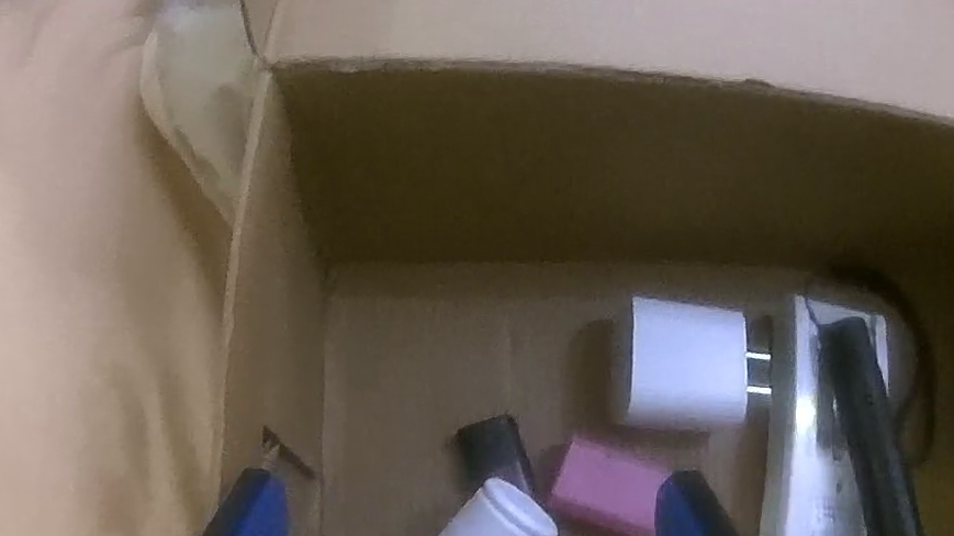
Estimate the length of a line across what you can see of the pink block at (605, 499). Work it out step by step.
True size ~ 2.6 cm
Endpoints: (596, 527), (622, 450)
Size in pixels = sqrt((622 - 596)**2 + (527 - 450)**2) = 81 px
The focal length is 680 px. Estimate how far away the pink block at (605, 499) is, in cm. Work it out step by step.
Depth = focal length * true size / size in pixels = 680 * 2.6 / 81 = 21.8 cm
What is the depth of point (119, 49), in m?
0.285
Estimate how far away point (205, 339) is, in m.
0.229
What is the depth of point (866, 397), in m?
0.206
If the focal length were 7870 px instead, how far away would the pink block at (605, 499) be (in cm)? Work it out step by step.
Depth = focal length * true size / size in pixels = 7870 * 2.6 / 81 = 252.6 cm
